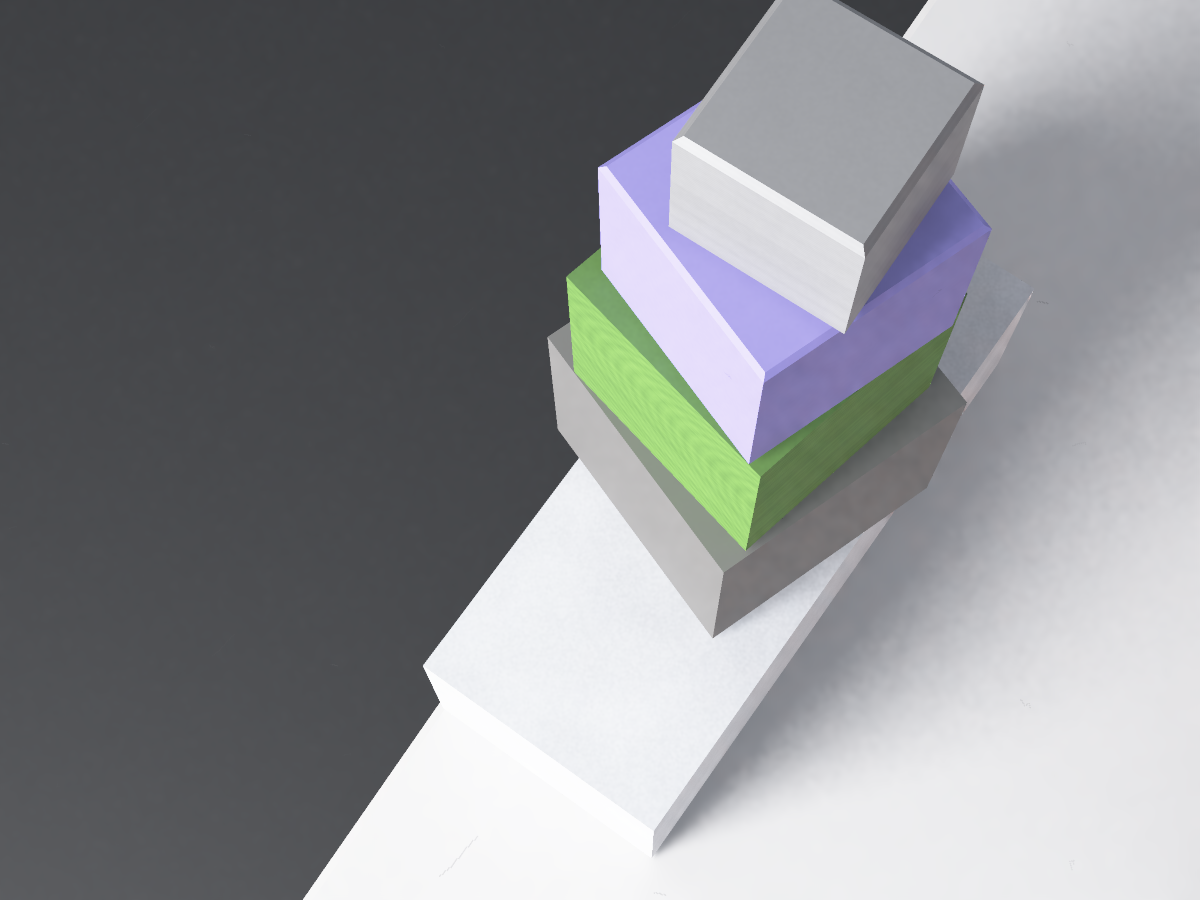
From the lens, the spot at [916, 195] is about 251 millimetres away.
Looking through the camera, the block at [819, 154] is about 245 millimetres away.
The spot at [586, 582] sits 391 millimetres from the camera.
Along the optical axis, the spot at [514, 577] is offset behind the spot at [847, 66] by 143 millimetres.
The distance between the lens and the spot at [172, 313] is 1169 millimetres.
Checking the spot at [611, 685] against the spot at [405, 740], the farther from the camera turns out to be the spot at [405, 740].
